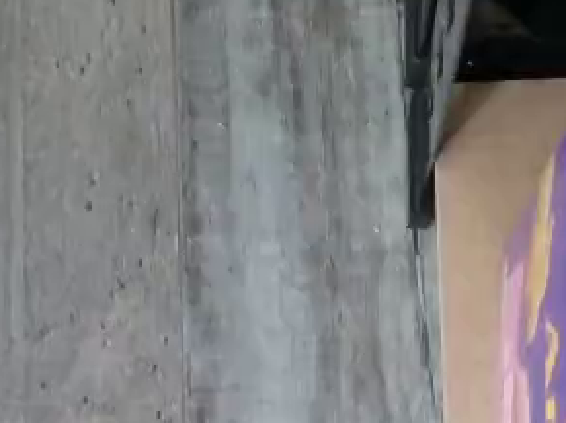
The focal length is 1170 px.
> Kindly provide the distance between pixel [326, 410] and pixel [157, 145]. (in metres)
0.117
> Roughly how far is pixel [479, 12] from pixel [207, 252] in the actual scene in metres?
0.148
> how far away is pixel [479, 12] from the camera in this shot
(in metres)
0.338
